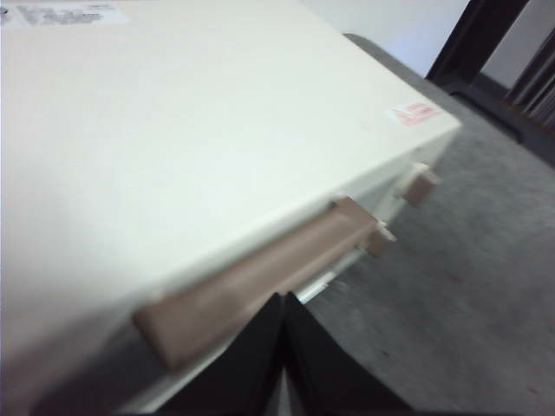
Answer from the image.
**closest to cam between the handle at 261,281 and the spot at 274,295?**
The spot at 274,295, I think.

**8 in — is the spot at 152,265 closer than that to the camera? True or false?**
true

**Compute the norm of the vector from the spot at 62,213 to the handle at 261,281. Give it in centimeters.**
They're about 8.4 cm apart.

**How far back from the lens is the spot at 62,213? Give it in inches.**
I'd say 6.0 in.

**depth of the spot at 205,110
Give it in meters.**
Looks like 0.224 m.

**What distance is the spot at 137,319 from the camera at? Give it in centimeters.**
Maybe 15.2 cm.

